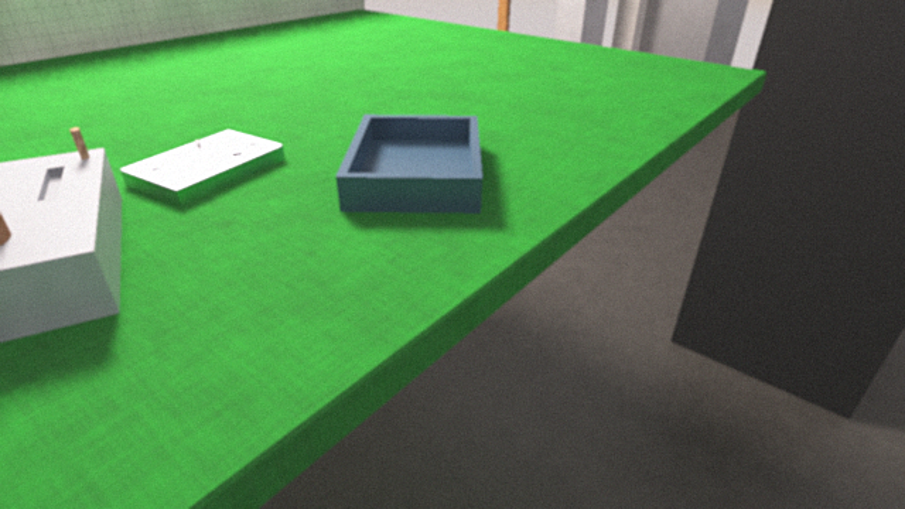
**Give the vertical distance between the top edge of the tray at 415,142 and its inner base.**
roughly 2.2 centimetres

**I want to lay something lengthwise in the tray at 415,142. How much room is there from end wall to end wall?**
roughly 12.8 centimetres

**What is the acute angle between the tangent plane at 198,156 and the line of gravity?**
roughly 90 degrees

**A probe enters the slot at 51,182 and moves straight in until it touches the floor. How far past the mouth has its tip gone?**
roughly 0.7 centimetres

